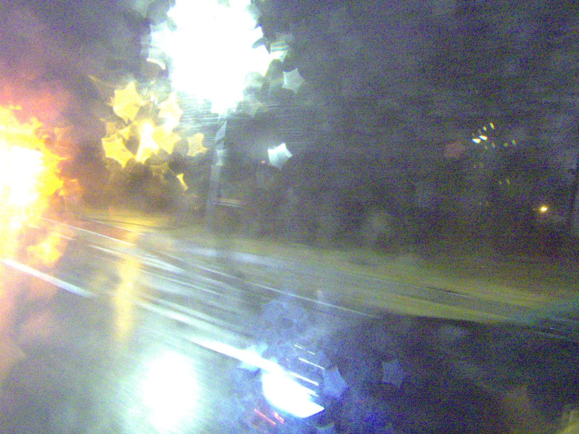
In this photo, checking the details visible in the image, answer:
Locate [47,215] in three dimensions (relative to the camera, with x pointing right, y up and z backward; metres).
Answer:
(-13.33, 0.08, -19.35)

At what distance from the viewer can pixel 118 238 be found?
14159 mm

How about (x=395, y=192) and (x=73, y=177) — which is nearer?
(x=395, y=192)

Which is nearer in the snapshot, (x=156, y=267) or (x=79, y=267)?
(x=79, y=267)

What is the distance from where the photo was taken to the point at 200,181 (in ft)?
174

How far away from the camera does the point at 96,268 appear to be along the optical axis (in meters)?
7.77

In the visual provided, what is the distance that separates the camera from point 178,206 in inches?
1816

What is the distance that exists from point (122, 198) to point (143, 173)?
721 cm

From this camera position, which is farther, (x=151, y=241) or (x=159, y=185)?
(x=159, y=185)

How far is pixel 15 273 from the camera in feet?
64.3

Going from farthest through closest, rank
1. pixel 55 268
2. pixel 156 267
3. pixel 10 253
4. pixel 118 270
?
pixel 10 253 > pixel 156 267 > pixel 118 270 > pixel 55 268

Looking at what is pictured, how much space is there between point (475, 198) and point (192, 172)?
4400cm

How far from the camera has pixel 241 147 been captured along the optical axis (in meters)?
10.5

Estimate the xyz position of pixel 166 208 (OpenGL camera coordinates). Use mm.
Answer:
(-14060, 879, -40416)

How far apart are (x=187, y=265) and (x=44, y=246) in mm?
3865

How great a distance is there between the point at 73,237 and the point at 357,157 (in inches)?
602

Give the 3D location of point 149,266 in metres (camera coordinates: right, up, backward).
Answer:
(-3.58, -1.21, -8.97)

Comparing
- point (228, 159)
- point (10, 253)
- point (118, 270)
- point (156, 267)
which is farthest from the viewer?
point (10, 253)

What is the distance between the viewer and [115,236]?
14.7 m

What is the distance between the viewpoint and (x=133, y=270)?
8.14 m

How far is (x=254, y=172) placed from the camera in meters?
25.5

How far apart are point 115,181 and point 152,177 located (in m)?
5.15

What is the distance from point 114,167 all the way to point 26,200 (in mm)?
28542
